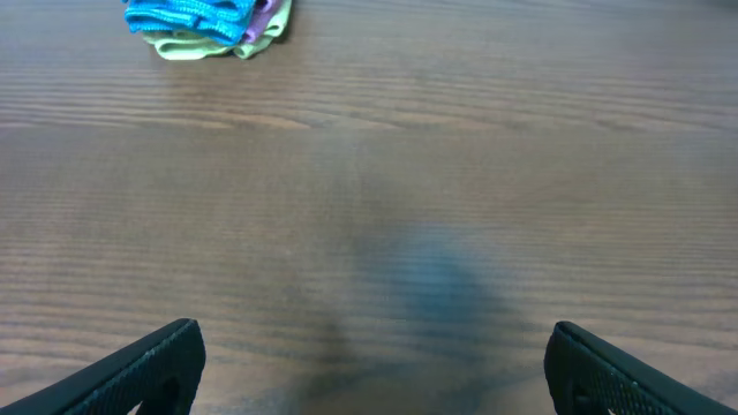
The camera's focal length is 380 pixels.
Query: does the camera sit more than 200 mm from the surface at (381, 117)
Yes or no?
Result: yes
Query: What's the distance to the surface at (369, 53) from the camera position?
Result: 368 mm
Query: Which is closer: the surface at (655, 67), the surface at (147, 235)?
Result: the surface at (147, 235)
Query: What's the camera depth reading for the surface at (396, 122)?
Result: 308 mm
